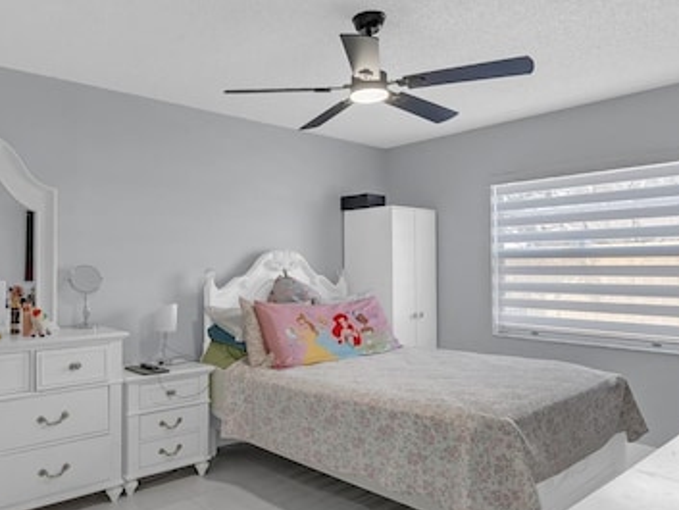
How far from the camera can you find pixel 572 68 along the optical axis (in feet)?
11.6

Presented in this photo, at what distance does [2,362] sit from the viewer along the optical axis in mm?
2544

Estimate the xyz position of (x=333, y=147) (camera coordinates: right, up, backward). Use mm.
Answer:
(-78, 964, -5063)

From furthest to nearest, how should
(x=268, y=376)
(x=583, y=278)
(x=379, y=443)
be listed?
(x=583, y=278)
(x=268, y=376)
(x=379, y=443)

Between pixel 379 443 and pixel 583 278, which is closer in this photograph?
pixel 379 443

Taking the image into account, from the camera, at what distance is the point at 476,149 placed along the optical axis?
4971mm

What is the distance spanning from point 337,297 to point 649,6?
2855 millimetres

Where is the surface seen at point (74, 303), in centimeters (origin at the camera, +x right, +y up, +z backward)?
(-164, -30, -323)

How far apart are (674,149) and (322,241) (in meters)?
2.52

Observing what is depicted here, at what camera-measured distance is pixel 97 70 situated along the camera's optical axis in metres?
3.10

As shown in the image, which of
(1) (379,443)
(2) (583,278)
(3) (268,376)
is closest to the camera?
(1) (379,443)

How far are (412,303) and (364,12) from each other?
2.87 m

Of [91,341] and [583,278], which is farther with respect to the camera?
[583,278]

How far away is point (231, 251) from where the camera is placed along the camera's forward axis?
13.7 feet

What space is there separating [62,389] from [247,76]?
2086 mm

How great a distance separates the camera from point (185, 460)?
10.9ft

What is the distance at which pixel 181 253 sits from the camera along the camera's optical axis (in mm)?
3827

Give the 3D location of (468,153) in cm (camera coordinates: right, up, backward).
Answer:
(106, 87, -501)

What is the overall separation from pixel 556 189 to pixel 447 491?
285 centimetres

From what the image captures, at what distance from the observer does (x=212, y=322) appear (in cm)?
383

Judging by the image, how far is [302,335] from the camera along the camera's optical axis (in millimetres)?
3524

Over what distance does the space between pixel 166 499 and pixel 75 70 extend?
2.54 m

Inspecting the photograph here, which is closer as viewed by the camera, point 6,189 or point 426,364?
point 6,189
